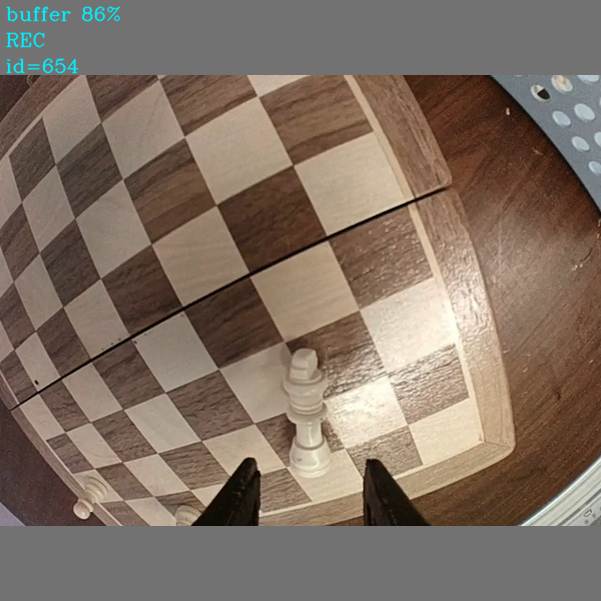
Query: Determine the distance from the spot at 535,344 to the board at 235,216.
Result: ~16.5 cm.
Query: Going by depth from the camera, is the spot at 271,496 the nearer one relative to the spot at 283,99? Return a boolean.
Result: False
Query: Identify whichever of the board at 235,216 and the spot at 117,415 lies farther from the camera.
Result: The spot at 117,415.
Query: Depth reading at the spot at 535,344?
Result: ~14.5 cm.
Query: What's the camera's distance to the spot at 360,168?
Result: ~10.1 cm.
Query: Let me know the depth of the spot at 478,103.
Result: ~11.2 cm.
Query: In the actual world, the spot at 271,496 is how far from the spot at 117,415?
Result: ~9.1 cm.
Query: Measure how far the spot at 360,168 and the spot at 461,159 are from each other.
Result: ~5.8 cm.
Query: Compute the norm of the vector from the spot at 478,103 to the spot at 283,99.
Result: ~9.2 cm.
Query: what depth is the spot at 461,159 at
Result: ~12.1 cm.
